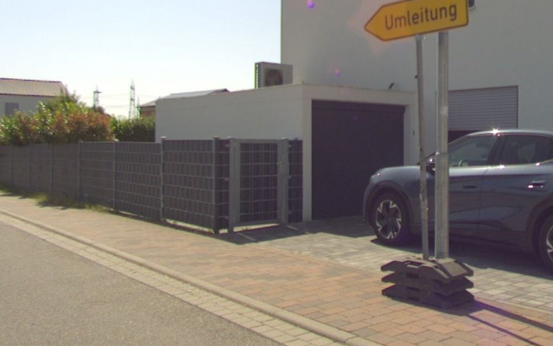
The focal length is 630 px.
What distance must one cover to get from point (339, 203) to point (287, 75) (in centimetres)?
471

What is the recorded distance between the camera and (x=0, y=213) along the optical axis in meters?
15.0

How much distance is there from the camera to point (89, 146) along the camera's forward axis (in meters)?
15.7

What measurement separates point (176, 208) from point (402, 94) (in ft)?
16.0

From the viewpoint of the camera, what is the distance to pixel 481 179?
7.19 meters

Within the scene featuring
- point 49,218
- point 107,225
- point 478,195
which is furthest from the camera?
point 49,218

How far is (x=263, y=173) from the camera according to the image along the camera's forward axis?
34.9ft

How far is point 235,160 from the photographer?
33.8ft

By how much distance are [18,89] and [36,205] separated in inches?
2082

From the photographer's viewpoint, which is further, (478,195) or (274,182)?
(274,182)

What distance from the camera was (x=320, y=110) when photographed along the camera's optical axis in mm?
11596

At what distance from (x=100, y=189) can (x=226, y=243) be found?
21.8ft

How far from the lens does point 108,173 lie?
14244 mm

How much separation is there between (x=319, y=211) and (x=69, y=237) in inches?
164

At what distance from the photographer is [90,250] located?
9325 millimetres

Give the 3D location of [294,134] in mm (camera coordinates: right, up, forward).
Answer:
(350, 660, 11246)

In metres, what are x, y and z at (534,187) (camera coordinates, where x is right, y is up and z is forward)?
(2.82, -0.16, 6.61)

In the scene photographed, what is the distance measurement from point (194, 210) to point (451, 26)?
6.50 metres

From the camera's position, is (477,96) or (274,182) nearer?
(274,182)

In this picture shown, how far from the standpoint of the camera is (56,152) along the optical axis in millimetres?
17909

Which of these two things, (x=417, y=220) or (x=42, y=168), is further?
(x=42, y=168)

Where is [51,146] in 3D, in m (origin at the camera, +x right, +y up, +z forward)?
(-6.05, 0.73, 18.25)

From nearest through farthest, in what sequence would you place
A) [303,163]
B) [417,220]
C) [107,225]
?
[417,220] → [303,163] → [107,225]
